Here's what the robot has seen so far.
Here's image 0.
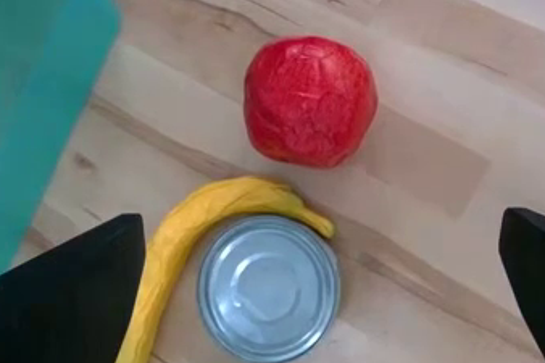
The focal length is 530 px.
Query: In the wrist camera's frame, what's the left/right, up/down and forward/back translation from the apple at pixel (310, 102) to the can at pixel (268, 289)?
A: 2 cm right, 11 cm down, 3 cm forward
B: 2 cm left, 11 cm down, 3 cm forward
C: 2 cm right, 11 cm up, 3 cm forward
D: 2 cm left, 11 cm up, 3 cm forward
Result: B
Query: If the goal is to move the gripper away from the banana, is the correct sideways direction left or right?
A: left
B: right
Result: B
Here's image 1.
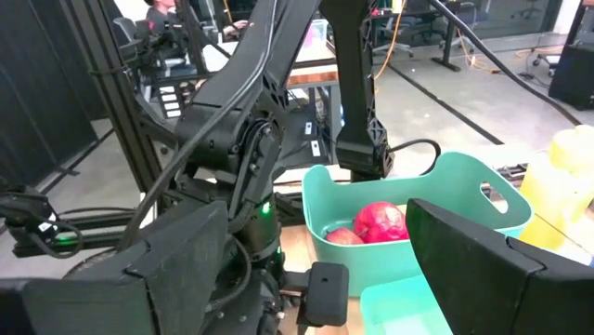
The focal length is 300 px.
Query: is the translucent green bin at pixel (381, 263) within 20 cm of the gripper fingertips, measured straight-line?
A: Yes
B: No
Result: B
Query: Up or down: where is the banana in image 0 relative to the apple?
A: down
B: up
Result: A
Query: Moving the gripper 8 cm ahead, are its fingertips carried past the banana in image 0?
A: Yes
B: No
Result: B
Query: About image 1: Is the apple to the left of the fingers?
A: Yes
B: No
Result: B
